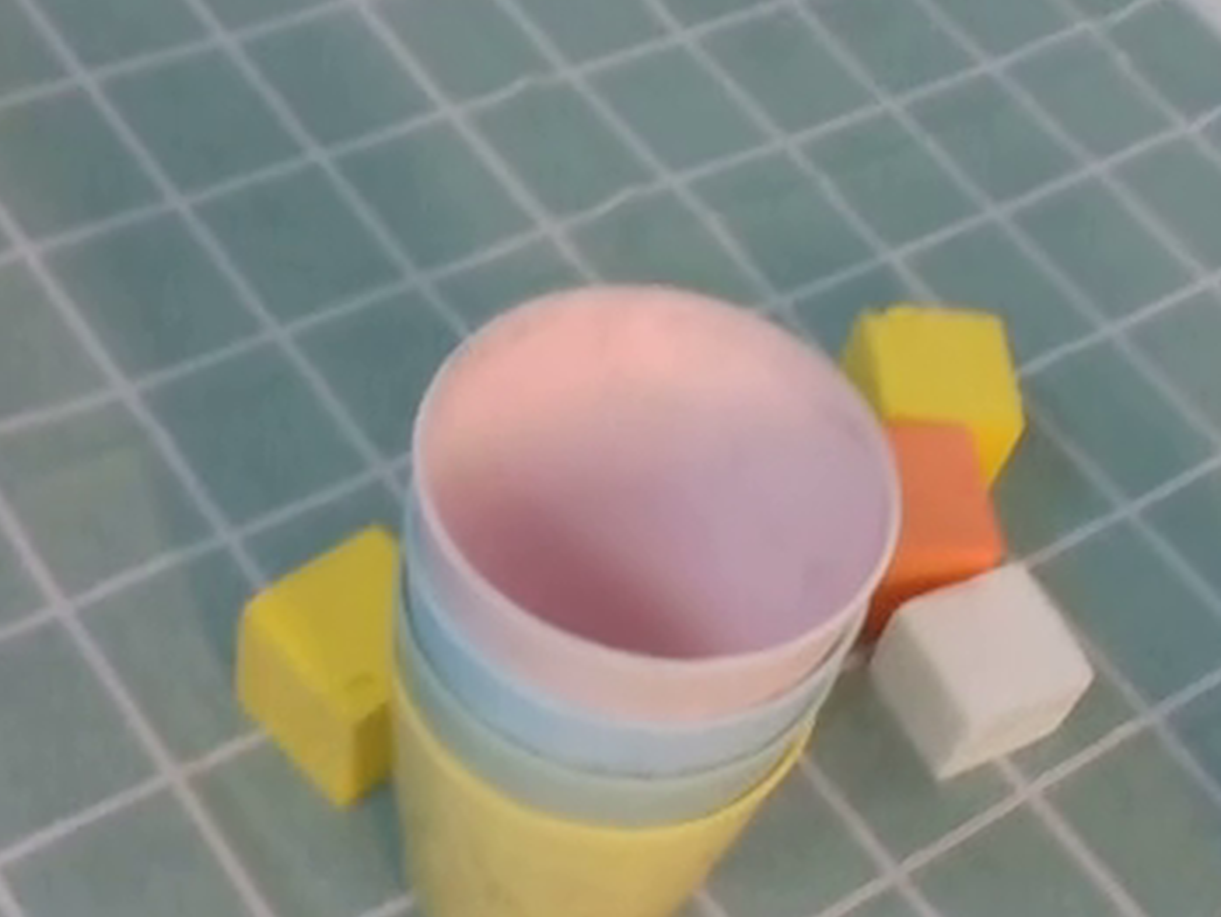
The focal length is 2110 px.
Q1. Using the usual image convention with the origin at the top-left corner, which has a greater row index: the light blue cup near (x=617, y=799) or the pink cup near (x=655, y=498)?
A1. The light blue cup

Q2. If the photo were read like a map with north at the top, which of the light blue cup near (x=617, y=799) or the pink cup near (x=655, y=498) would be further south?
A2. The light blue cup

